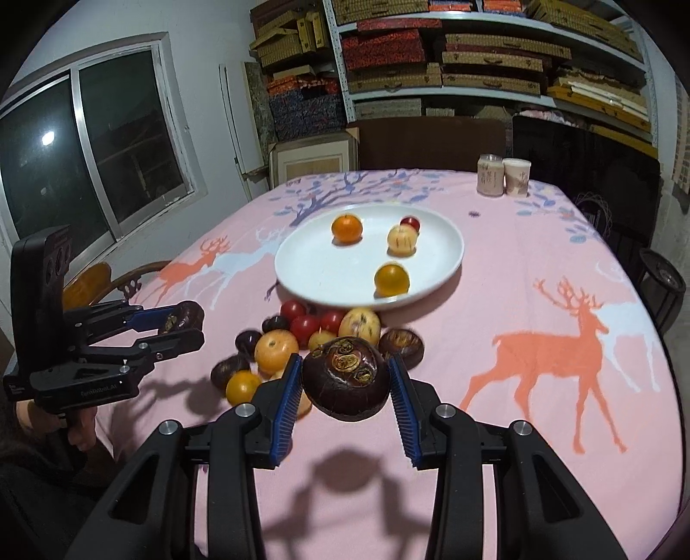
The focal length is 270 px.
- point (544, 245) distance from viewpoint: 13 inches
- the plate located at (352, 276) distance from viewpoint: 14 inches
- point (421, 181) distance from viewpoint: 25 inches
